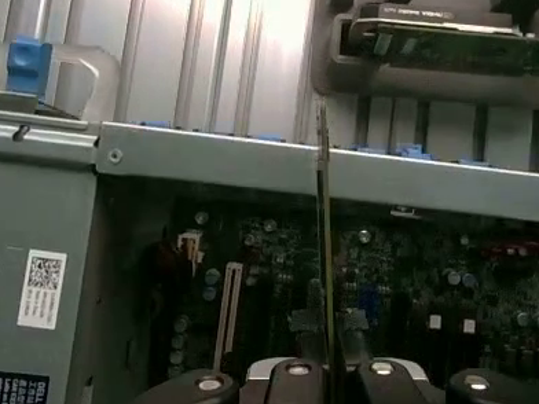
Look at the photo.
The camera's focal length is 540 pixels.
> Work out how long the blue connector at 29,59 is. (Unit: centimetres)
2.0 centimetres
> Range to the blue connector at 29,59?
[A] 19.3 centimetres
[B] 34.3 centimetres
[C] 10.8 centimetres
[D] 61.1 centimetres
A
